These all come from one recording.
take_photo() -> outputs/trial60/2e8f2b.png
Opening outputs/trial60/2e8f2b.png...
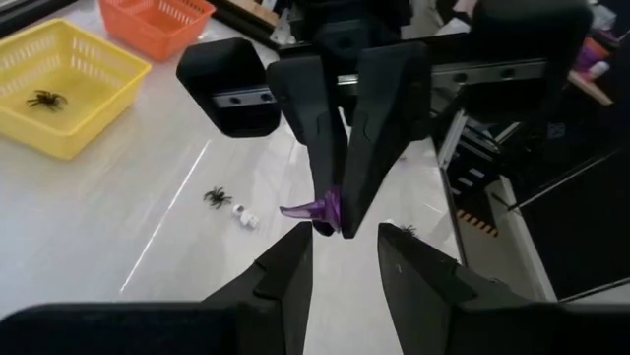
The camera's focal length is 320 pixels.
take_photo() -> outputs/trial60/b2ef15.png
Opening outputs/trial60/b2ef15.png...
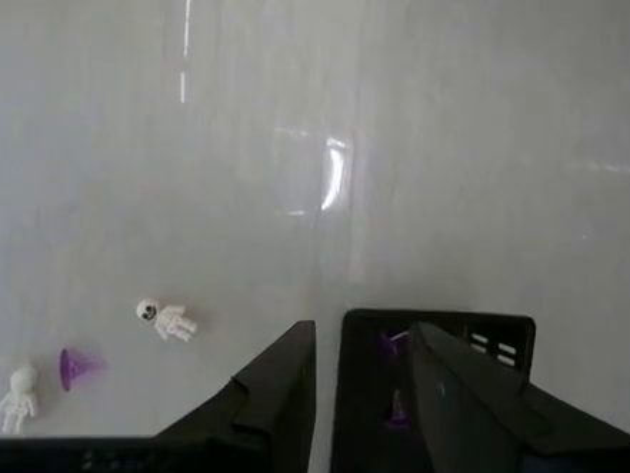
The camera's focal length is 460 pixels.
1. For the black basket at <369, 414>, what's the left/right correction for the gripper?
I'd say 18 mm right.
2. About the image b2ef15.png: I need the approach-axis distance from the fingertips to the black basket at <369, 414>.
Around 150 mm to go.
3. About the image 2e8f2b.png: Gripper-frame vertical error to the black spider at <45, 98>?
Moving 20 mm up aligns it.
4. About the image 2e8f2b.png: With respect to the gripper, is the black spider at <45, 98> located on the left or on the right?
Confirmed: left.
